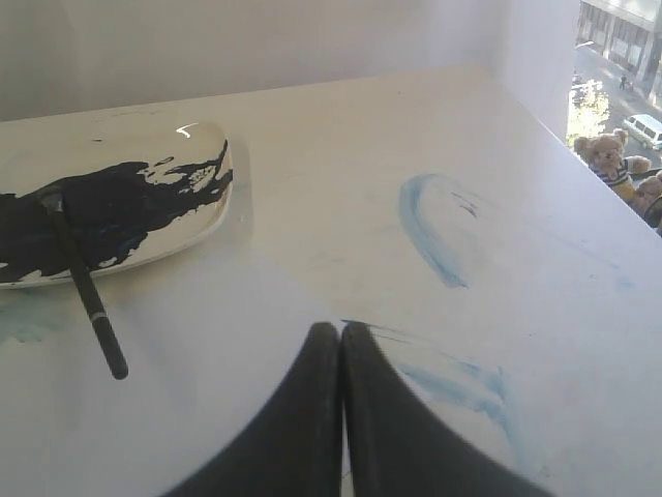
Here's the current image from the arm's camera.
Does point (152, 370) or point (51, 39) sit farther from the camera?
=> The more distant is point (51, 39).
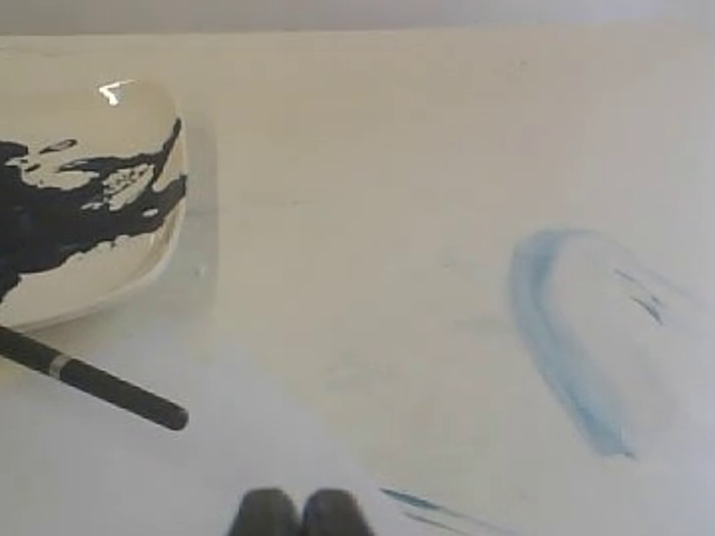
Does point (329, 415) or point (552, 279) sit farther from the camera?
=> The more distant is point (552, 279).
